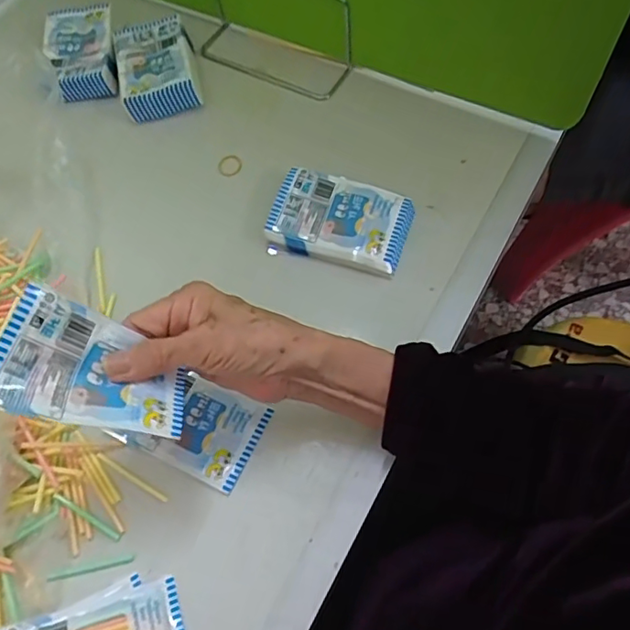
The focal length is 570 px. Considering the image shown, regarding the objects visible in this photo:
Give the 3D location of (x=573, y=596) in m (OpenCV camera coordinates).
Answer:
(0.122, 0.133, 0.268)

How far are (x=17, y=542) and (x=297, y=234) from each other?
0.946 ft

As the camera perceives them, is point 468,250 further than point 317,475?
Yes

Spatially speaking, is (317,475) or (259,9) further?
(259,9)

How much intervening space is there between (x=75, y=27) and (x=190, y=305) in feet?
1.271

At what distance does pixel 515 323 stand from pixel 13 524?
2.732 ft

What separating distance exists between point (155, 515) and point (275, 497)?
8.0 cm

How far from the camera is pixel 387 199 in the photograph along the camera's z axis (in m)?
0.459

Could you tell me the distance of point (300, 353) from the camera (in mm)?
331

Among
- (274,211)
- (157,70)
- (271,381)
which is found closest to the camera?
(271,381)

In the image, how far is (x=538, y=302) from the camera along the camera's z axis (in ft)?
3.271

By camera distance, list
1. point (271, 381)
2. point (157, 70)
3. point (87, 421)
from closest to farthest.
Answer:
point (87, 421) → point (271, 381) → point (157, 70)

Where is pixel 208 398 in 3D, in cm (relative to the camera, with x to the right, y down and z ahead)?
(-7.7, 6.1, 41.2)

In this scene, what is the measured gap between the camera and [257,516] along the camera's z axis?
1.224 ft

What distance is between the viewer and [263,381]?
1.105ft

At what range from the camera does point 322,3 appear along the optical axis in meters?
0.496

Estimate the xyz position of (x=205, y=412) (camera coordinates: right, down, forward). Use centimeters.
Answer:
(-7.8, 7.0, 40.7)

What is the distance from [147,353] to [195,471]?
0.350 feet

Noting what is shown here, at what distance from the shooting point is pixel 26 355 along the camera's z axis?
293mm

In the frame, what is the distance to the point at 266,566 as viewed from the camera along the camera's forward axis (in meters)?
0.360

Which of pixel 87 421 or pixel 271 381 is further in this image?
pixel 271 381

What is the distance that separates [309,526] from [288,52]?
42.9 cm

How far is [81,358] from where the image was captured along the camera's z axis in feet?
1.030
